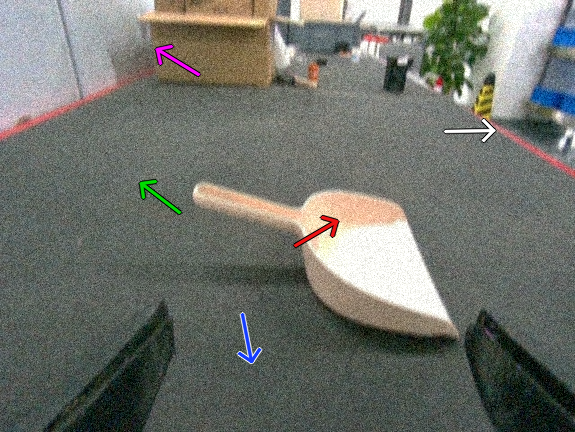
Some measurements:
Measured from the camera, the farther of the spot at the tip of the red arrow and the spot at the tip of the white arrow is the spot at the tip of the white arrow.
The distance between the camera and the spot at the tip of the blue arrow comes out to 329 millimeters.
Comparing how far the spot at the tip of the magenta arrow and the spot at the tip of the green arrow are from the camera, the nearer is the spot at the tip of the green arrow.
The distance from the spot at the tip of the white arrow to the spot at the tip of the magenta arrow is 1235 millimeters.
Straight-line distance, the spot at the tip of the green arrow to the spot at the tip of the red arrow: 378 millimeters.
